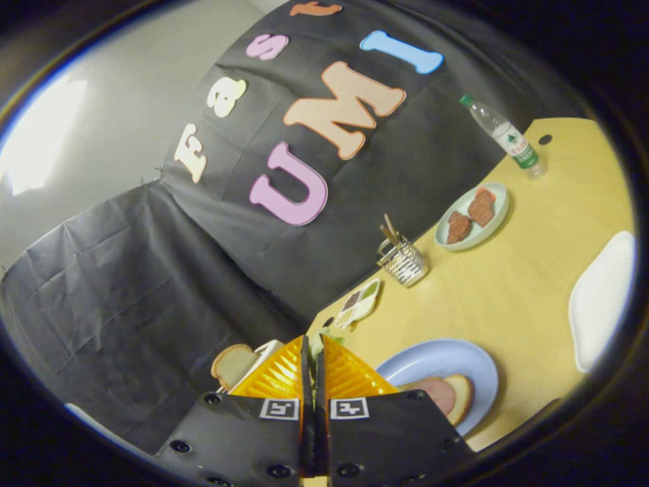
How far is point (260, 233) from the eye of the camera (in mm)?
965

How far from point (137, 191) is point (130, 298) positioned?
78.4 cm

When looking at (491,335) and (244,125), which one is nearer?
(491,335)

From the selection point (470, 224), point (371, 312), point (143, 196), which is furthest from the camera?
point (143, 196)

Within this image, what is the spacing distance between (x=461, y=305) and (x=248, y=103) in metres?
1.06

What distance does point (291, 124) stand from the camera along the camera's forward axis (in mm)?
720

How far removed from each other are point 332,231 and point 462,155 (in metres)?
0.59

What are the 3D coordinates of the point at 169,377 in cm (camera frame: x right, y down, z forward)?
(-62.3, 61.4, 55.9)

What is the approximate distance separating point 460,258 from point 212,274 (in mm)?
982

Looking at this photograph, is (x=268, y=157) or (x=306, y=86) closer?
(x=306, y=86)

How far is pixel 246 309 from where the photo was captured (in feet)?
3.01

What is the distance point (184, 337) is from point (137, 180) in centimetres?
132.0

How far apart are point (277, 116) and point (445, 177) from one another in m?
0.67

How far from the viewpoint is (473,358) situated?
0.18 metres

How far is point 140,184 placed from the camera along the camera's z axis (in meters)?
1.07

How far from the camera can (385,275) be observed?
0.67 m

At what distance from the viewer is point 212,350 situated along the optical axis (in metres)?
0.73

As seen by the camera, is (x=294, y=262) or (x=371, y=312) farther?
(x=294, y=262)

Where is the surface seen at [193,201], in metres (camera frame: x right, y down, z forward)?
(-0.694, -0.267, 1.018)

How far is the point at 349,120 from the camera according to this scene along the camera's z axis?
65.3 centimetres

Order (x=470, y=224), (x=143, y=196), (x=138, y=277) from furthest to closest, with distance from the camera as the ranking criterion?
(x=143, y=196) > (x=138, y=277) > (x=470, y=224)

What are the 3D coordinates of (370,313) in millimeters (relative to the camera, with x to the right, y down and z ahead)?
(122, 208, 543)

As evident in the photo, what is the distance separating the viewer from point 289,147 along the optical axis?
0.77m
